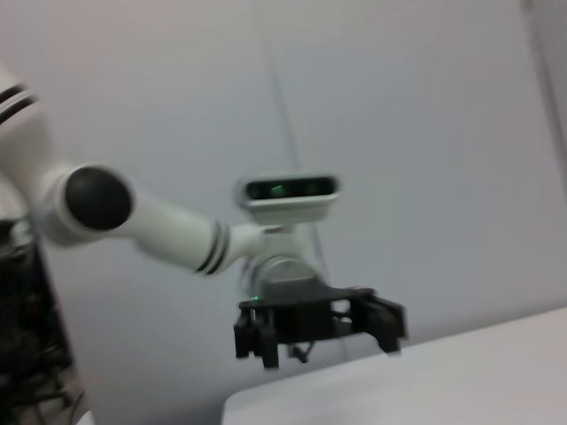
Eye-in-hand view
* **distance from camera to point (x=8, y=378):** 112 in
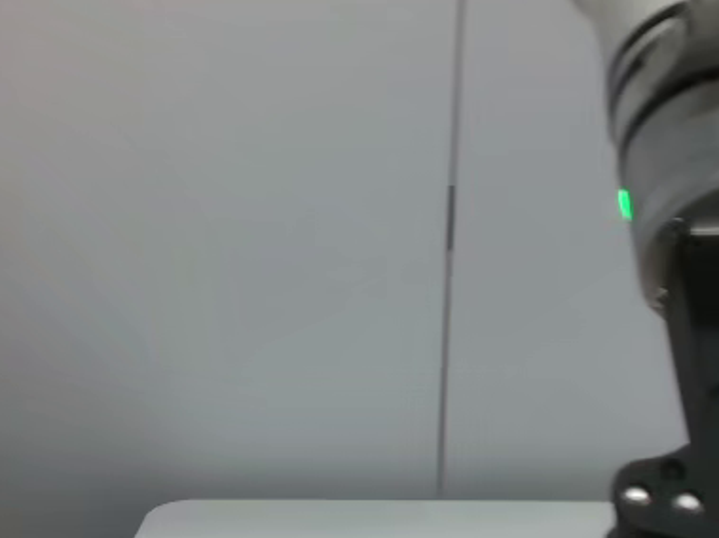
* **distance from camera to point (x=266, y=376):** 33 in
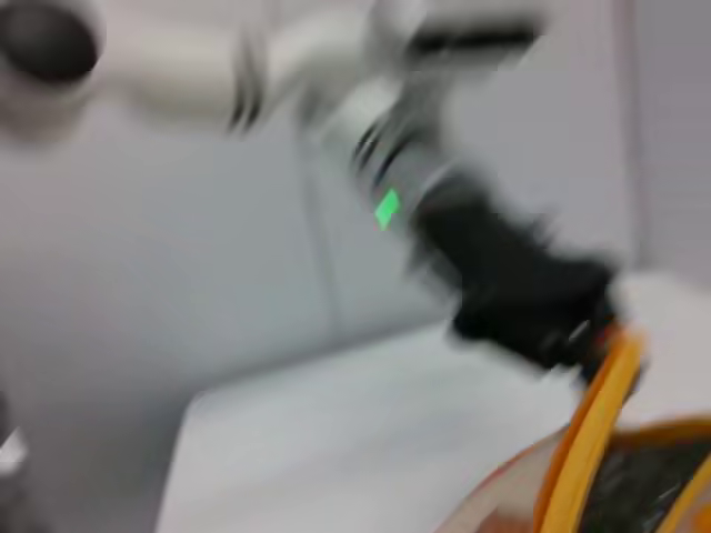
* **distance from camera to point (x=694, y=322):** 30 in
